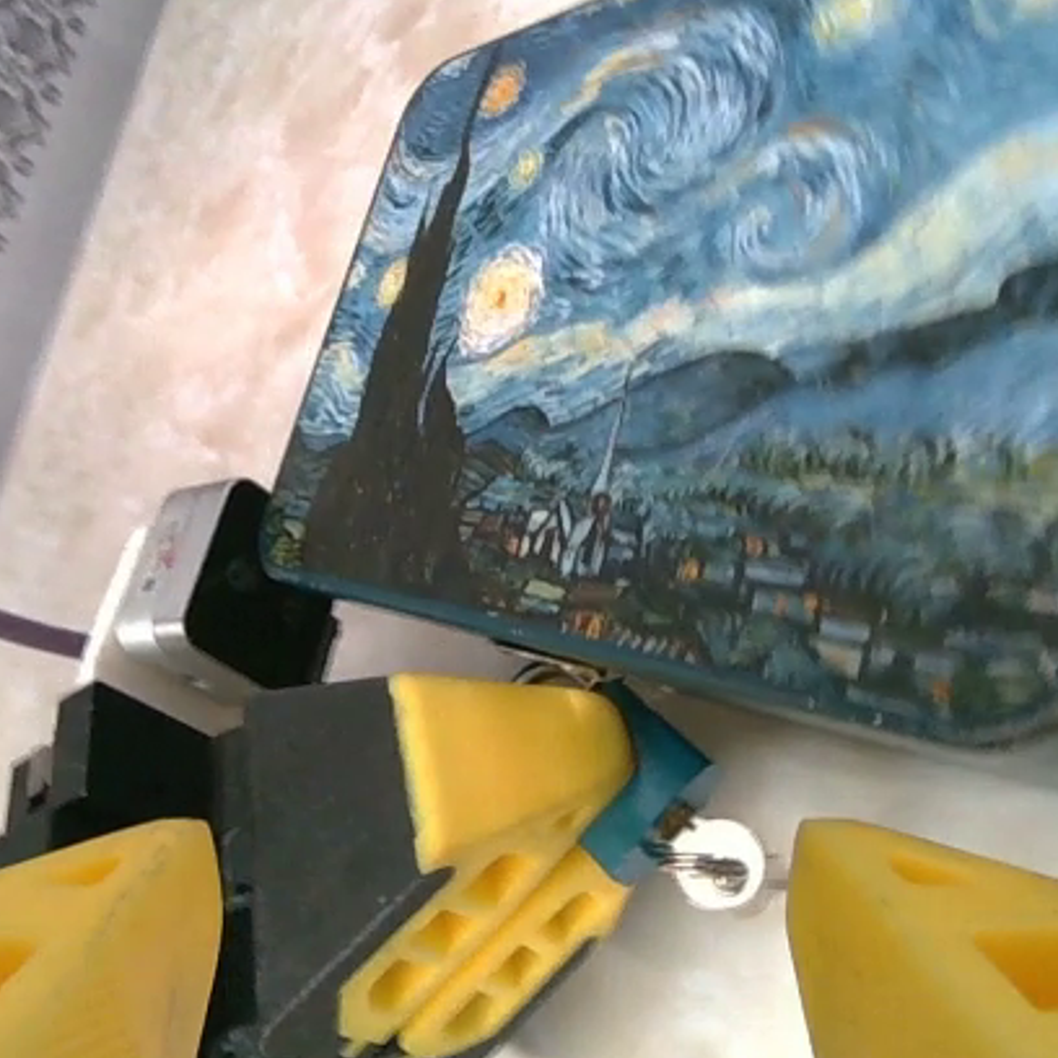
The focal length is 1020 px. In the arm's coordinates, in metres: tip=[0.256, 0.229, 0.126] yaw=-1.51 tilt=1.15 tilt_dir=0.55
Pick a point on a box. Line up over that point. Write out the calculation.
Box: pixel (810, 294)
Spot straight below the gripper: (755, 900)
Gap right in the picture ≈ 0.021 m
Gap up in the picture ≈ 0.076 m
Picture right, in the arm's axes = (cos(yaw), sin(yaw)) = (cos(-1.51), sin(-1.51)) = (0.061, -0.998)
Picture up, in the arm's axes = (-sin(yaw), cos(yaw)) = (0.998, 0.061)
Move = gap right × picture right + gap up × picture up = 0.021 × (0.061, -0.998) + 0.076 × (0.998, 0.061) = (0.077, -0.016) m
New position = tip + move = (0.256, 0.229) + (0.077, -0.016) = (0.333, 0.213) m
Distance to move = √(0.077² + (-0.016)²) = 0.079 m
Lined up before moving (within 0.02 m)? 0.079 ≥ 0.02, so no
